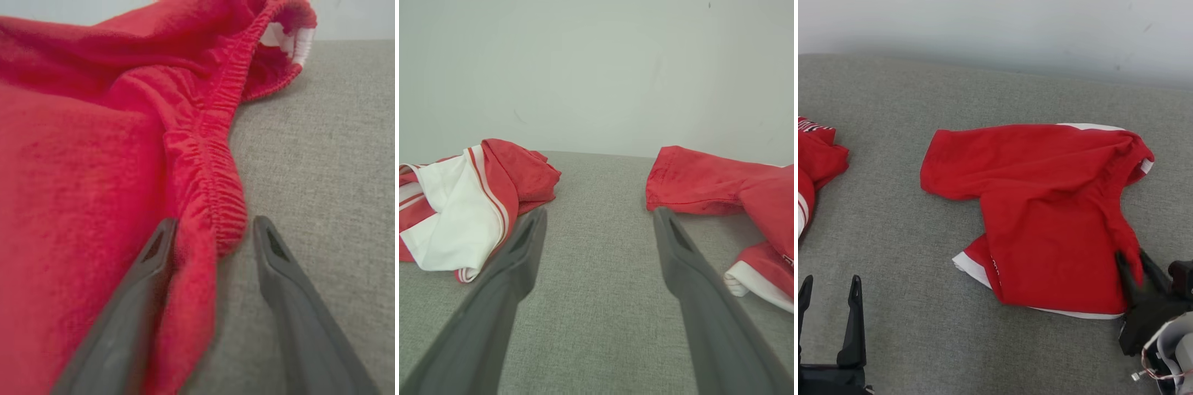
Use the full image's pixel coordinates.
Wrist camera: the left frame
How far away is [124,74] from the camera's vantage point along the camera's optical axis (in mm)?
148

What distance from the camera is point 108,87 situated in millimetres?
156

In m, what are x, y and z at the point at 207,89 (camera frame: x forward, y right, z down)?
(0.155, 0.006, -0.060)

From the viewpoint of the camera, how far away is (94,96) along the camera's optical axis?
154mm

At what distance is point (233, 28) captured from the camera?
165 mm

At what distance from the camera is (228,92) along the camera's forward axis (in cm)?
14.9

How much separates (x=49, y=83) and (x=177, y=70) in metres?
0.067

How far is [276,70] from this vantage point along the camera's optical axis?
17.4cm

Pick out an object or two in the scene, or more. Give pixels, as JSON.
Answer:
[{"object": "red cloth", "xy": [11, 191]}]

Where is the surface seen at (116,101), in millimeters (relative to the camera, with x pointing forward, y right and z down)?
(148, -41, -50)

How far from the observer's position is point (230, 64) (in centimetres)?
15.6

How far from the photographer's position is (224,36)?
0.540 ft

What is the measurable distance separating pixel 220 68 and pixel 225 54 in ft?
0.034
